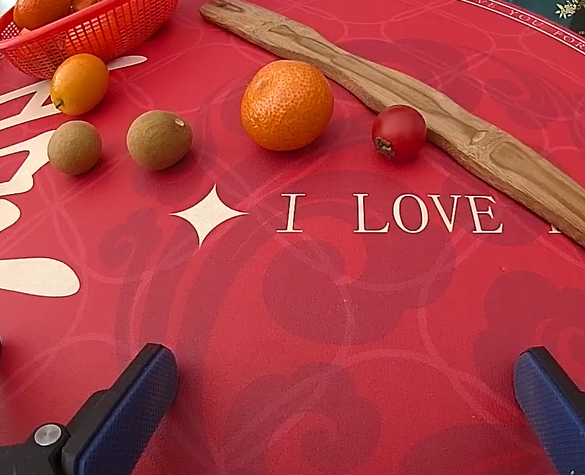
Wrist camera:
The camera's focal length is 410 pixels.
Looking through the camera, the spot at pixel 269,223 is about 5.7 inches away.
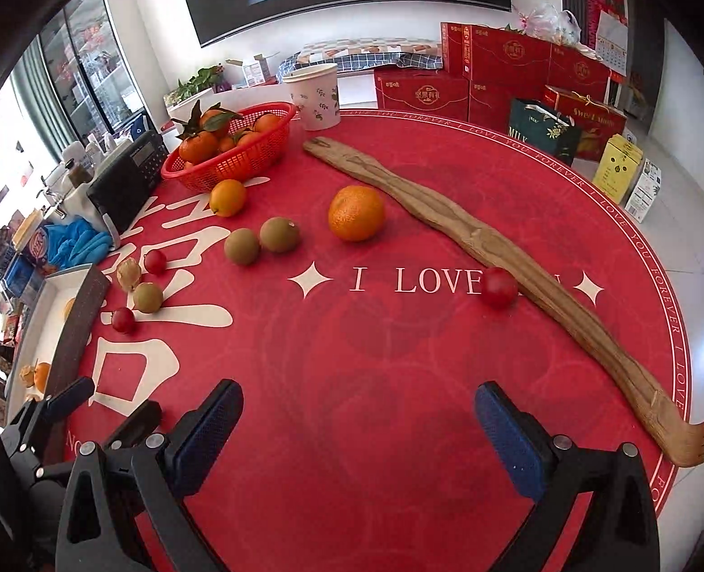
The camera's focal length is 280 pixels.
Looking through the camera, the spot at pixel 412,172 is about 9.0 inches away.
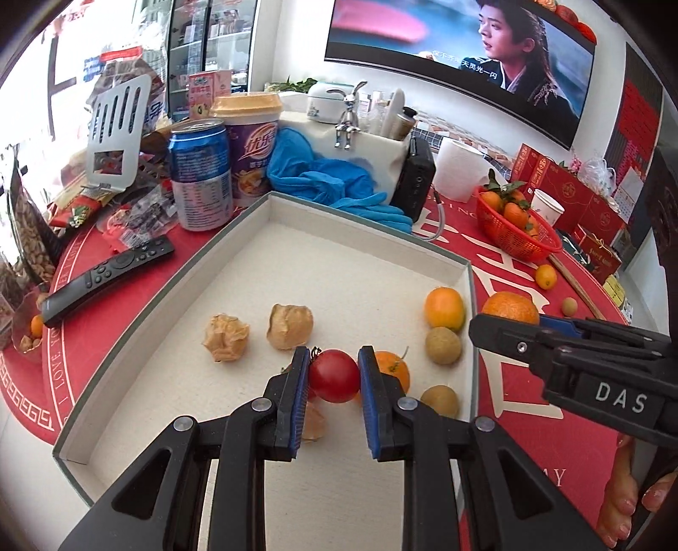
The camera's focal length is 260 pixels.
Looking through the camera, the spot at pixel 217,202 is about 8.9 inches away.
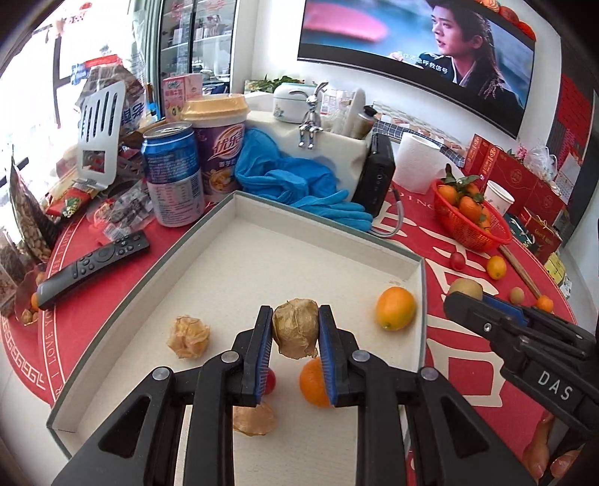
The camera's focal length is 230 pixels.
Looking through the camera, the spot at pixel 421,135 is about 46.2 inches away.
